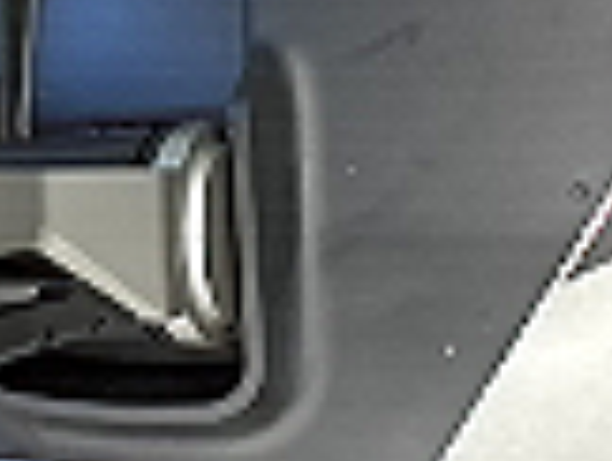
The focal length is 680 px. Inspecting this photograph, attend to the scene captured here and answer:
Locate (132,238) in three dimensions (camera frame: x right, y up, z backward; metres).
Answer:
(-0.084, -0.004, -0.326)

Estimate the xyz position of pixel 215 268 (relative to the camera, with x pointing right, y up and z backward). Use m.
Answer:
(-0.053, -0.022, -0.395)

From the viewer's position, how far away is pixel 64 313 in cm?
28.7

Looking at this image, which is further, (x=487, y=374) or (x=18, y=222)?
(x=487, y=374)

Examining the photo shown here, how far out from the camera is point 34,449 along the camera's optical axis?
0.550m

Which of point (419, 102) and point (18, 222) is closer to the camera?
point (18, 222)

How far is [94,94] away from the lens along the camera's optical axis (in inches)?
20.96

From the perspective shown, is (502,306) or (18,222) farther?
(502,306)

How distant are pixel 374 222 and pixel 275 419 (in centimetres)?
15.6

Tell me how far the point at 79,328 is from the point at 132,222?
0.191ft

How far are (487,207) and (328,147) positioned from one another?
11.7 centimetres

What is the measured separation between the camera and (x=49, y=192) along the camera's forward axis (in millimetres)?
278

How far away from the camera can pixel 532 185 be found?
47.8 centimetres

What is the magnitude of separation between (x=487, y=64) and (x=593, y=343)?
33.7 centimetres

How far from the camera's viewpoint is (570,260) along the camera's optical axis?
41.9cm

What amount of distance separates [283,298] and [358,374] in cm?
7.5

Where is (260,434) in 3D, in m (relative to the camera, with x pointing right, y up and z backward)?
(-0.033, -0.144, -0.489)

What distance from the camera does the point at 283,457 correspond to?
0.497 metres

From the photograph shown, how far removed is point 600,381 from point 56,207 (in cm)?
57.9

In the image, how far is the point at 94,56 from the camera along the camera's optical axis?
1.735 feet

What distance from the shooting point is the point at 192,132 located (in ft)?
1.475
